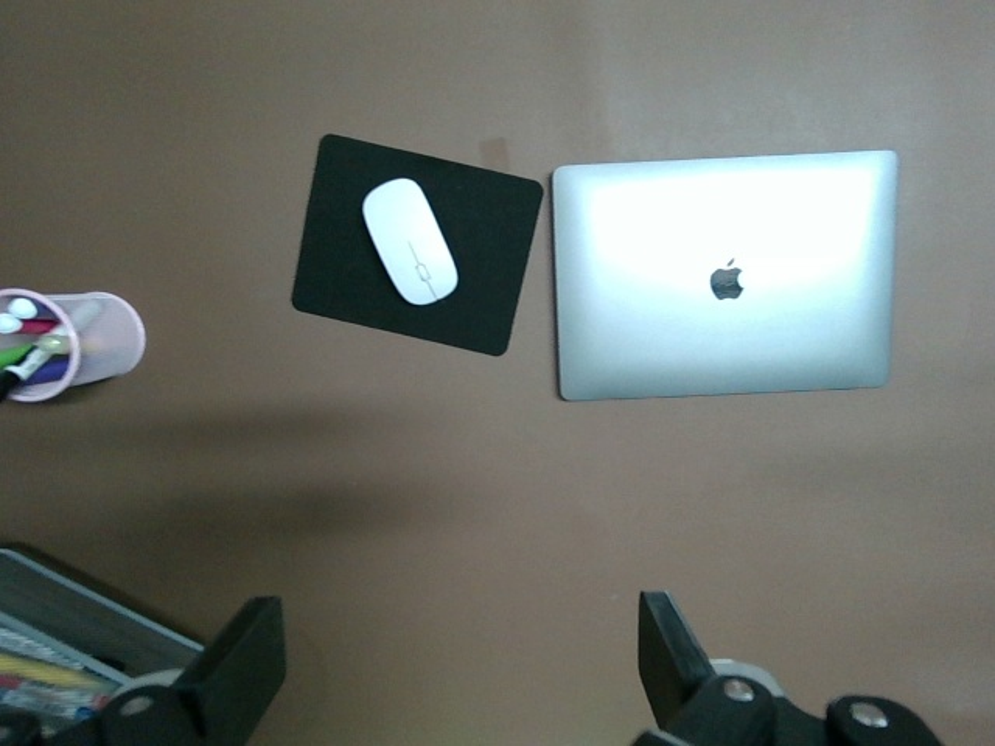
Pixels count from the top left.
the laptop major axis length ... 302 mm
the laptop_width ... 208 mm
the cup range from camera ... 524 mm
